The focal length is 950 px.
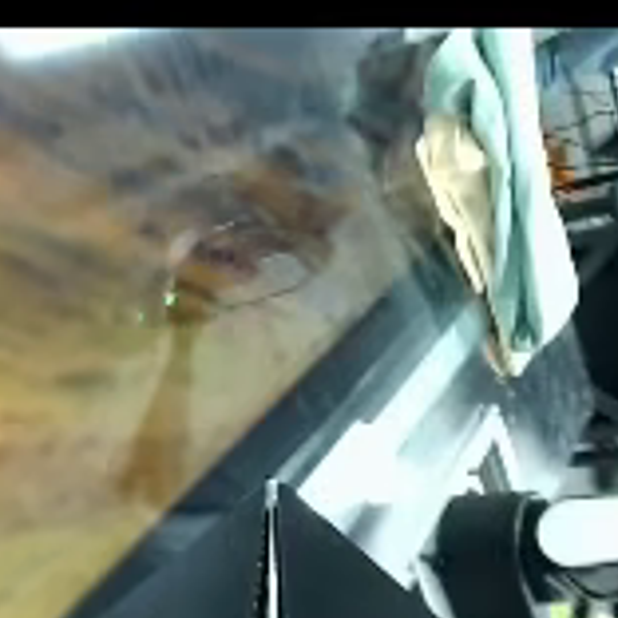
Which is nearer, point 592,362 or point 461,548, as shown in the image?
point 461,548

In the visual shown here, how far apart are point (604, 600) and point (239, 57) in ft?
1.605

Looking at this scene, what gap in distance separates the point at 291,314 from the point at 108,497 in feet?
0.751

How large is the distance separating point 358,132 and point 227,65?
18.3 centimetres

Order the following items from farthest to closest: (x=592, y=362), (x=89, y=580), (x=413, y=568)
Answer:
(x=592, y=362)
(x=413, y=568)
(x=89, y=580)

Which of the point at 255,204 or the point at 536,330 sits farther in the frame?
the point at 536,330

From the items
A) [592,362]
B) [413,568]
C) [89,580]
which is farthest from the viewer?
[592,362]

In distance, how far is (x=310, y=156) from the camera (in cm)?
75.9

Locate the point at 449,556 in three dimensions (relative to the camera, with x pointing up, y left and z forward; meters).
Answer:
(-0.202, -0.115, 0.771)

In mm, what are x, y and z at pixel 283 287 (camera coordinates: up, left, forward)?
(16, 19, 702)

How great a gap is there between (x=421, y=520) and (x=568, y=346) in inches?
20.39

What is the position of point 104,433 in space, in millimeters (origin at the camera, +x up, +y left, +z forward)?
(-71, 115, 531)

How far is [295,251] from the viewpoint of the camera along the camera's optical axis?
28.41 inches

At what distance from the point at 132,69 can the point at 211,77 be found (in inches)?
3.20

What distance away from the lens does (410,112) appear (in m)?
0.919

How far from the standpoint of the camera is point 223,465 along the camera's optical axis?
0.619 metres

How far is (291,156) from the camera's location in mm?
734

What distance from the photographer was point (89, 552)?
0.511 m

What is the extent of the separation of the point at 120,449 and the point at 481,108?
20.62 inches

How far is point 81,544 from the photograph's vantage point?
1.660 ft

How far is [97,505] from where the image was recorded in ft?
1.708

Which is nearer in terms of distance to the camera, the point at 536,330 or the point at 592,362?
the point at 536,330

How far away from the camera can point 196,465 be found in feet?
1.952
